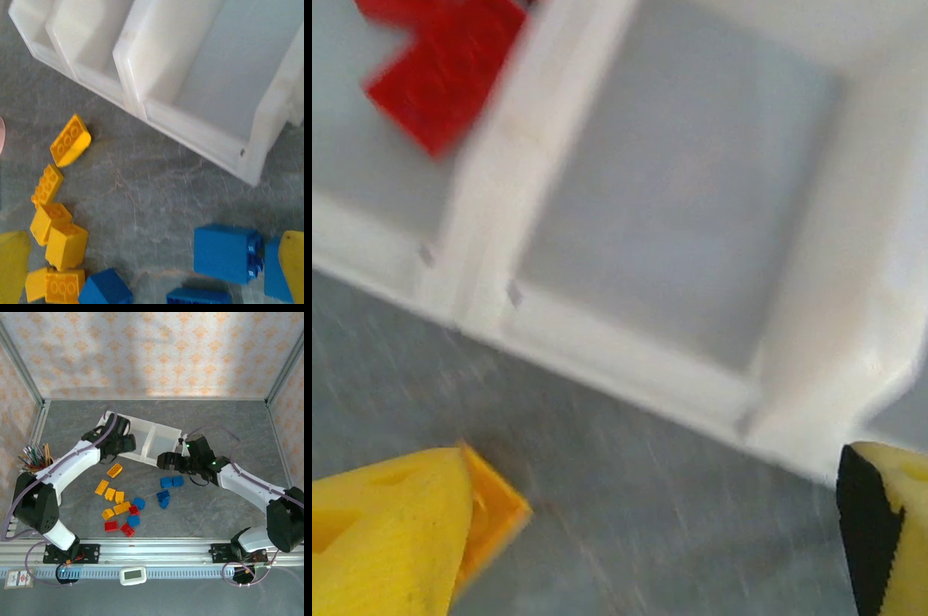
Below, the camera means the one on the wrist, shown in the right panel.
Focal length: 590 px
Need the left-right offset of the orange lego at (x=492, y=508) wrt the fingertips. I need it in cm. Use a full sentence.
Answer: The horizontal offset in the image from the tool tip to the orange lego at (x=492, y=508) is 5.2 cm to the left.
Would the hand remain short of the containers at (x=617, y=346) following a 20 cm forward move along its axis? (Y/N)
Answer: N
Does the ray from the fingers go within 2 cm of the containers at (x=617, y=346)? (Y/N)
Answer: N
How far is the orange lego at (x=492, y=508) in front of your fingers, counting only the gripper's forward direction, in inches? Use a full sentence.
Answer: Along the tool axis, the orange lego at (x=492, y=508) sits beyond the tool tip by 2.8 in.
